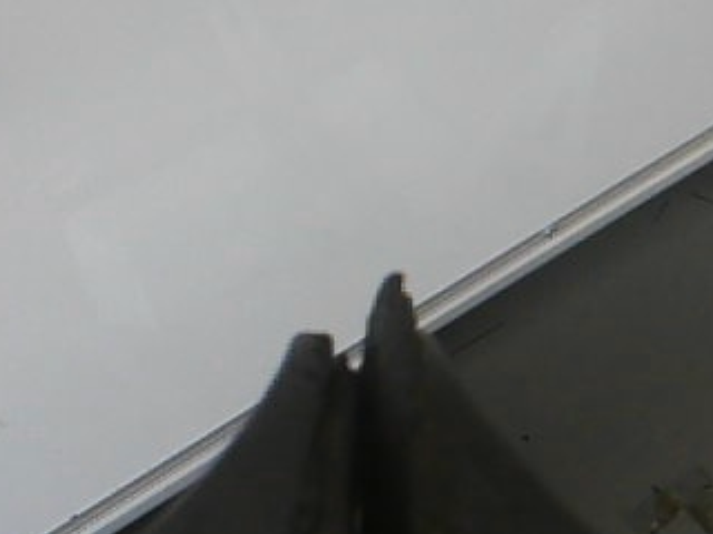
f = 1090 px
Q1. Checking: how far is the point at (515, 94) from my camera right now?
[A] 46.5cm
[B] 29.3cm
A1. [A]

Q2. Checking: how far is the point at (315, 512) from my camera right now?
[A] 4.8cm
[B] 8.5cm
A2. [B]

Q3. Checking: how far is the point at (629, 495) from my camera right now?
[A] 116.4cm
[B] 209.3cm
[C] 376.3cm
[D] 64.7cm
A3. [A]

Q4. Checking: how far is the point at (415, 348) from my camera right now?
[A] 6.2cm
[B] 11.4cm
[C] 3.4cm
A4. [B]

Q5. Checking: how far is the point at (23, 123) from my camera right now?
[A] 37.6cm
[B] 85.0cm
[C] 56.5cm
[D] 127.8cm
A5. [A]

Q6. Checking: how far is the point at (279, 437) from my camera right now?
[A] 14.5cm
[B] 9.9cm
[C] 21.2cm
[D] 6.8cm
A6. [B]

